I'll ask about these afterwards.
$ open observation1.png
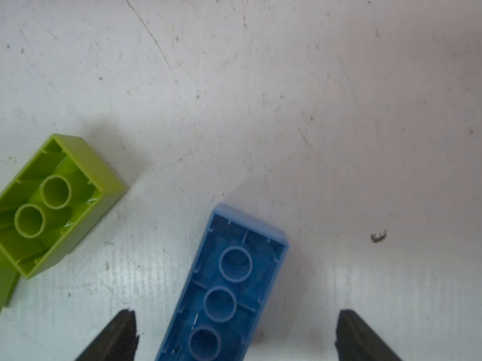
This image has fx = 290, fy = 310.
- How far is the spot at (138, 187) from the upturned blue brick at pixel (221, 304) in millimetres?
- 62 millimeters
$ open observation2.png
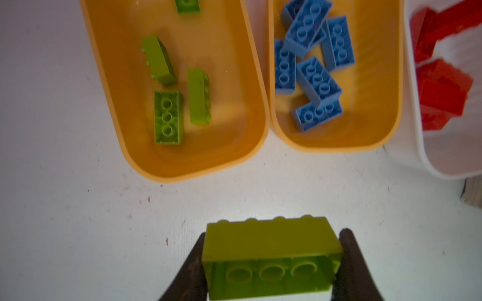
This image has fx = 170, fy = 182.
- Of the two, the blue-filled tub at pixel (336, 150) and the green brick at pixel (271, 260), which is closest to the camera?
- the green brick
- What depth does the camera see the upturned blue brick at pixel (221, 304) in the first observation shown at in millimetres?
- 116 millimeters
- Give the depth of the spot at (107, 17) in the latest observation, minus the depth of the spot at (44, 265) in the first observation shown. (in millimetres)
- 74 millimeters
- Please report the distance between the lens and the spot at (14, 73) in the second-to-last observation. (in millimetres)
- 133 millimeters
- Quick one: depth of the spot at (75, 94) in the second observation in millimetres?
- 231 millimeters
